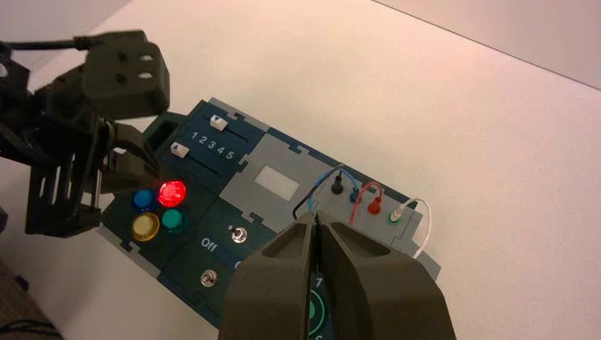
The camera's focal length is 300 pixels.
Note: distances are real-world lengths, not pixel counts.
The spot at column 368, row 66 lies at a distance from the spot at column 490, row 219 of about 12 inches.
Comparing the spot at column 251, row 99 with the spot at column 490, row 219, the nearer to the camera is the spot at column 490, row 219.
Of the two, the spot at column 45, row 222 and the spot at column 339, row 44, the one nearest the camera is the spot at column 45, row 222.
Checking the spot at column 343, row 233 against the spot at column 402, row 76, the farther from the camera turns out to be the spot at column 402, row 76.
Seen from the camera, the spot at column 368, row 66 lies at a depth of 20 inches.
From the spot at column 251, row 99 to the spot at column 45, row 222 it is 14 inches.
